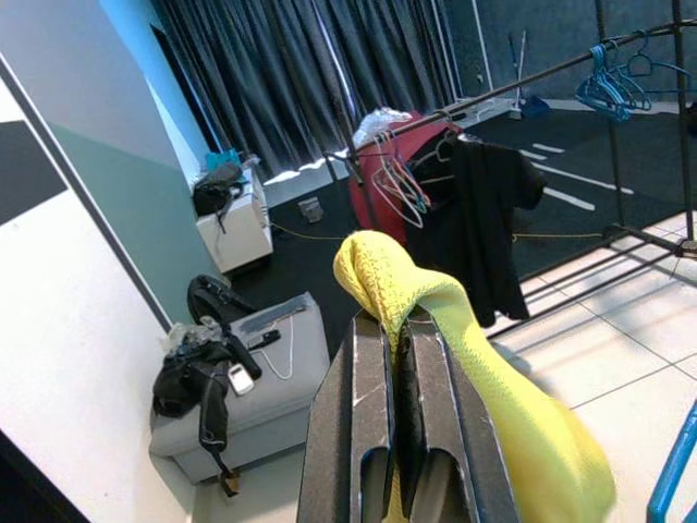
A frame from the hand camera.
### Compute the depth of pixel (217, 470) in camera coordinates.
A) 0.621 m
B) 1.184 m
B) 1.184 m

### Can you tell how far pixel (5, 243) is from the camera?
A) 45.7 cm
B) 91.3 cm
B) 91.3 cm

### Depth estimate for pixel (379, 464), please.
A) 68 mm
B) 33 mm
A) 68 mm

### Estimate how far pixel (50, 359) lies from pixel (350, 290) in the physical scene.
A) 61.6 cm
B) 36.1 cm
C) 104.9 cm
C) 104.9 cm

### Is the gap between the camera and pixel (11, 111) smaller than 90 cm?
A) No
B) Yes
A) No

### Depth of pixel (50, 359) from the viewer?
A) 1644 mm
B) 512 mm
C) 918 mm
C) 918 mm

